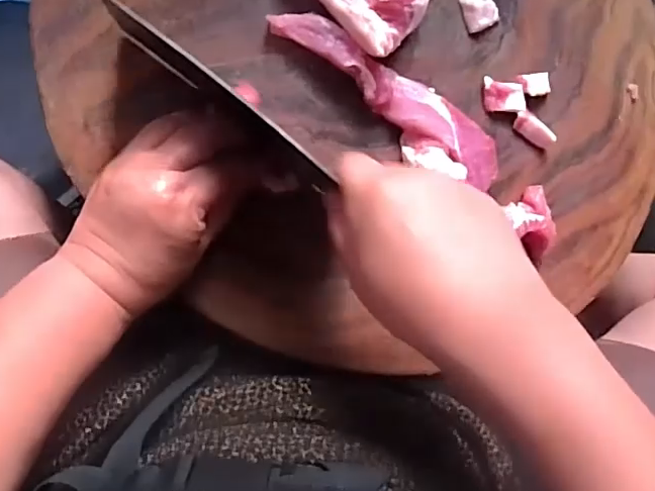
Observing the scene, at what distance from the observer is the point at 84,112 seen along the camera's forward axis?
36.7 cm

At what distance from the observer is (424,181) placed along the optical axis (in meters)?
0.285

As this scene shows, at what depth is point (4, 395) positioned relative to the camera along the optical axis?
0.264 metres

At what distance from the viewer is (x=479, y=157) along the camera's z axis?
15.92 inches

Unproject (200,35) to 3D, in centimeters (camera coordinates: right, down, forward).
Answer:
(-7.8, -14.1, 39.0)

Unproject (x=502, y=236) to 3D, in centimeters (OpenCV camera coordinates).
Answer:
(8.0, -0.6, 27.6)

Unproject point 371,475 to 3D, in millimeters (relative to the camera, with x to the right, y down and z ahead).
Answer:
(25, 113, 294)

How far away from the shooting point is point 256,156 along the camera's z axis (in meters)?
0.367

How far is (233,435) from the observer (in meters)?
0.318

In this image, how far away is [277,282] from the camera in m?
0.393

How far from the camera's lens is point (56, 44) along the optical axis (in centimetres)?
36.2

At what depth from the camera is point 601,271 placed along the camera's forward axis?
1.433ft
